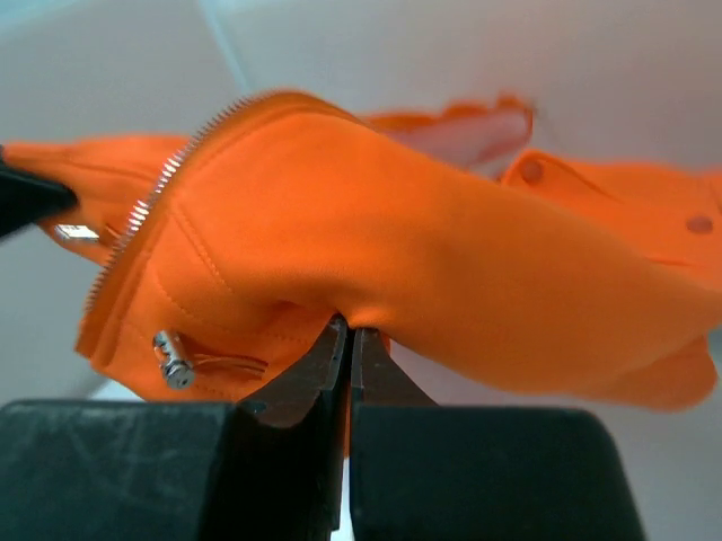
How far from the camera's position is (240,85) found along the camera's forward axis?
897 mm

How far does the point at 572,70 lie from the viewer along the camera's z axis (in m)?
0.500

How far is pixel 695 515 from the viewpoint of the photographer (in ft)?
1.497

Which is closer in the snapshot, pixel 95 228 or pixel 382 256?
pixel 382 256

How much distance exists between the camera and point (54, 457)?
3.1cm

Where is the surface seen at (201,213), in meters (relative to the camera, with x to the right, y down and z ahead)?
(-0.057, -0.018, 0.148)

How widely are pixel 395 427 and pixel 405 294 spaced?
95 mm

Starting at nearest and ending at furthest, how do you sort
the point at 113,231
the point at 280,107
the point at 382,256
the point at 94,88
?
the point at 382,256 → the point at 280,107 → the point at 113,231 → the point at 94,88

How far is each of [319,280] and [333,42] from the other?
2.136 ft

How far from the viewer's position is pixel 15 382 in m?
0.748

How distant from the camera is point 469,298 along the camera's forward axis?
0.141 meters

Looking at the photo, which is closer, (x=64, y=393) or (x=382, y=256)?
(x=382, y=256)

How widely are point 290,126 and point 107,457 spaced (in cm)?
13.3

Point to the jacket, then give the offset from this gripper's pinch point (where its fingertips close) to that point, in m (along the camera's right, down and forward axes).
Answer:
[451, 237], offset (0.030, -0.028, -0.014)

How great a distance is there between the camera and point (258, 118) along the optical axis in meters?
0.152

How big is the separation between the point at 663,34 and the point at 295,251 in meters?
0.480

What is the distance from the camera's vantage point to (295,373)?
9.2 cm

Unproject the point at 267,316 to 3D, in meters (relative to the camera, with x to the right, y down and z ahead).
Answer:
(-0.033, 0.016, 0.143)
